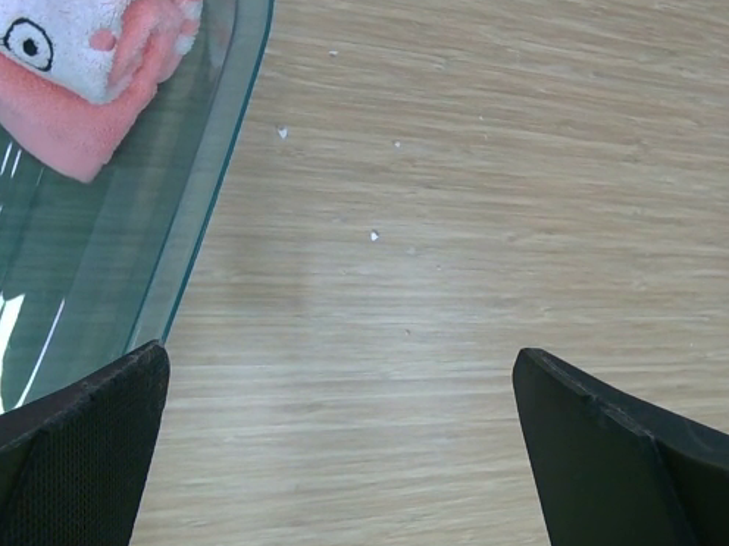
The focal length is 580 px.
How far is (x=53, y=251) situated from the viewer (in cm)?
28.0

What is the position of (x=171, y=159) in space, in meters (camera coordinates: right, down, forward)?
(-0.099, -0.058, 0.295)

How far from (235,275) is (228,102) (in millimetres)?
91

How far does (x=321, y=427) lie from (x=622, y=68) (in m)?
0.298

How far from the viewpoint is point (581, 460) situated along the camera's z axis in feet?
0.353

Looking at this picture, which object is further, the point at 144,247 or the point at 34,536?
the point at 144,247

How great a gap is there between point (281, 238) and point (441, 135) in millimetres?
112

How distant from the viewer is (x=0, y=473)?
0.075 metres

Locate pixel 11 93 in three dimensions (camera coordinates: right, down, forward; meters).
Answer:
(-0.150, -0.077, 0.244)

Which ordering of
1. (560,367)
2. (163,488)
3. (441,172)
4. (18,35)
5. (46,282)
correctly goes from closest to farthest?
(560,367) < (18,35) < (46,282) < (163,488) < (441,172)

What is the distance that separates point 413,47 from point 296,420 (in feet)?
0.730

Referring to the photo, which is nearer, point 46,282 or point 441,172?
point 46,282

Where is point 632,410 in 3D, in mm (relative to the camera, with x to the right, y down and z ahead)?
(46, 24, 99)

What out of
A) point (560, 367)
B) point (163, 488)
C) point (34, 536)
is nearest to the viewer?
point (34, 536)

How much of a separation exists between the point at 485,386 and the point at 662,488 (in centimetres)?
28.5

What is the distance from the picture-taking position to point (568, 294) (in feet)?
1.230

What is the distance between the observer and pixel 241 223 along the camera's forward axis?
1.010 ft

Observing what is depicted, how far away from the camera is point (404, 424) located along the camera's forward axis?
0.345m

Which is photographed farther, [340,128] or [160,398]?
[340,128]

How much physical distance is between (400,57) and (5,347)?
25.7 centimetres

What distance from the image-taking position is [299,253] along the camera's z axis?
31.9 centimetres

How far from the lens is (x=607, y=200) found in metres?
0.380

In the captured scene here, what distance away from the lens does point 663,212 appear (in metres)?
0.395
